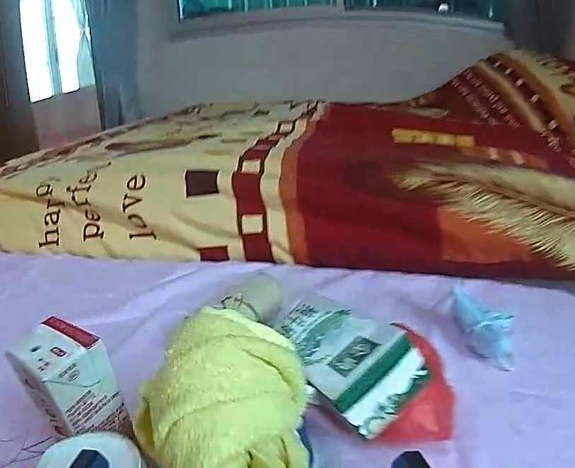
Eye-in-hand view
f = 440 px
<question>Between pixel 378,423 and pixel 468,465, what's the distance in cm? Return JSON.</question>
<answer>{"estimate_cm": 7.7}</answer>
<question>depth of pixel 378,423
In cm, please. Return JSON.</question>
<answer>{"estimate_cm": 20.8}</answer>
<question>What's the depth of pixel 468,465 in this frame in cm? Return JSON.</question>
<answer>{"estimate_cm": 22.3}</answer>
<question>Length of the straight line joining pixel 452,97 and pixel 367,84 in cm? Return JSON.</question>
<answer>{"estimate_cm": 44.8}</answer>
